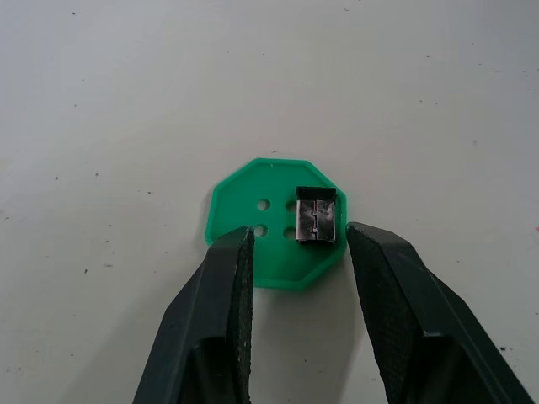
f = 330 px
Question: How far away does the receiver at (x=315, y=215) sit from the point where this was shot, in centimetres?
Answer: 10.9

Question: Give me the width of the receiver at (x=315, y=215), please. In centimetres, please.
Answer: 1.3

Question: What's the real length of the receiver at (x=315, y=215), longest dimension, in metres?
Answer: 0.018

